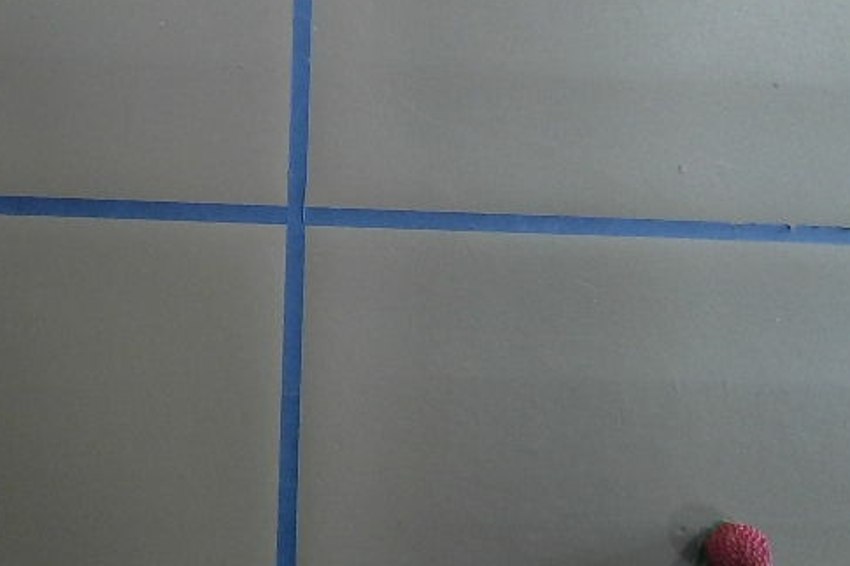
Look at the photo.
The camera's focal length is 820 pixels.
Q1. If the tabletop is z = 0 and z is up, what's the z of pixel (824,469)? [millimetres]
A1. ~0 millimetres.

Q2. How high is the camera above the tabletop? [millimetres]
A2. ~426 millimetres.

